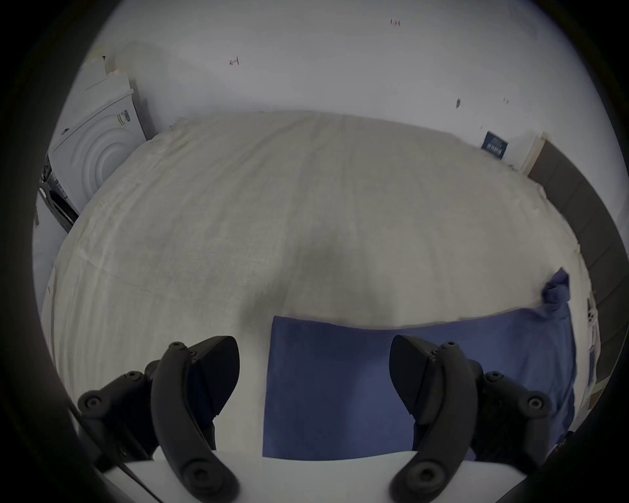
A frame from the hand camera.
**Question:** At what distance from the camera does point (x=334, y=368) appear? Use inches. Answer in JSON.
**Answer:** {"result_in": 5}

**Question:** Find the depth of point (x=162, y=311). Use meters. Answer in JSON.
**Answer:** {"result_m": 0.15}

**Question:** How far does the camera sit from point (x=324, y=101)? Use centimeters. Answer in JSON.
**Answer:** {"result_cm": 61}

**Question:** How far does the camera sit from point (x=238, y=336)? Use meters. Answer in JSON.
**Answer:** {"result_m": 0.15}

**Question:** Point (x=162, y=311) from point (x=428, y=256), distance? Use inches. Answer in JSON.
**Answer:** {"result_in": 12}

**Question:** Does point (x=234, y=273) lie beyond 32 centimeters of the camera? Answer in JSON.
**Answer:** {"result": false}

